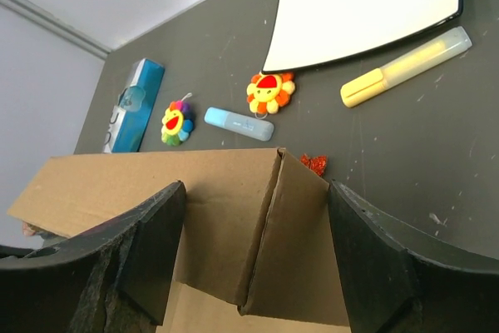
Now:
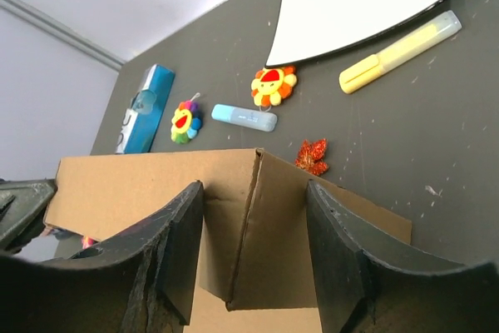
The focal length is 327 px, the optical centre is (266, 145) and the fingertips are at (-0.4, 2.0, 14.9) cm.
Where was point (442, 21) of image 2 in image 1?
[452, 37]
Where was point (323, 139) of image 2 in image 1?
[324, 155]
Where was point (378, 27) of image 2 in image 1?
[384, 39]
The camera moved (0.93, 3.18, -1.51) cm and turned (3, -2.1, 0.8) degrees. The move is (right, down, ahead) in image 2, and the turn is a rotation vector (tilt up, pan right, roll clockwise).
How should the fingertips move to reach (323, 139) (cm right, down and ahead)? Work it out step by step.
Same point in image 1: (324, 155)
Lens distortion: small
With the camera's turn undone = (324, 155) rotated by (-3, 2.1, -0.8) degrees = (337, 171)
Shift in y = 171 - 139 = 32 px
Pixels from centre = 171 - 145 = 26 px
Depth = (focal length × move down - pixels from centre × move ahead) / shift = (327 × 3.18 - 26 × (-1.51)) / 32 = (1039.86 - (-39.26)) / 32 = 1079.12 / 32 = 33.7 cm
Right of the camera = (x - centre x) × depth / focal length = (323 - 266) × 33.7 / 327 = 5.9 cm
Down from the camera = (y - centre y) × depth / focal length = (139 - 145) × 33.7 / 327 = -0.6 cm
Offset = (right, down, depth) - fingertips = (5.9, -0.6, 33.7) - (-0.4, 2.0, 14.9) = (6.3, -2.6, 18.8) cm
Between the fingers? no
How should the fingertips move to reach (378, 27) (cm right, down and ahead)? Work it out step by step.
Same point in image 1: (384, 39)
Lens distortion: small
With the camera's turn undone = (384, 39) rotated by (-3, 2.1, -0.8) degrees = (394, 55)
Shift in y = 55 - 27 = 28 px
Pixels from centre = 55 - 145 = -90 px
Depth = (focal length × move down - pixels from centre × move ahead) / shift = (327 × 3.18 - (-90) × (-1.51)) / 28 = (1039.86 - 135.9) / 28 = 903.96 / 28 = 32.3 cm
Right of the camera = (x - centre x) × depth / focal length = (378 - 266) × 32.3 / 327 = 11.1 cm
Down from the camera = (y - centre y) × depth / focal length = (27 - 145) × 32.3 / 327 = -11.7 cm
Offset = (right, down, depth) - fingertips = (11.1, -11.7, 32.3) - (-0.4, 2.0, 14.9) = (11.5, -13.7, 17.4) cm
Between the fingers? no
